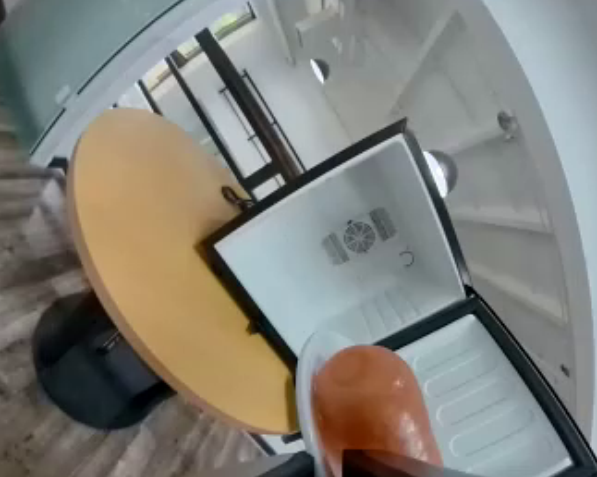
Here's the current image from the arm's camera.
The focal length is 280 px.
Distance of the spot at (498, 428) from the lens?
31.2 cm.
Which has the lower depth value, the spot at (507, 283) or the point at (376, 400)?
The point at (376, 400).
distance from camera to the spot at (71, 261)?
105.4 cm.
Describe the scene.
A tilted wide-angle view shows a round, light wood-coloured table with an open black-and-white box that looks like a mini fridge on it. A rounded orange-brown object is in the foreground, next to a white dish. Behind are a bright room with glass and white walls, and a dark seat stands on the floor beside the table.
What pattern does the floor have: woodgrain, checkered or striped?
Woodgrain
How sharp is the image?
Somewhat soft and blurry
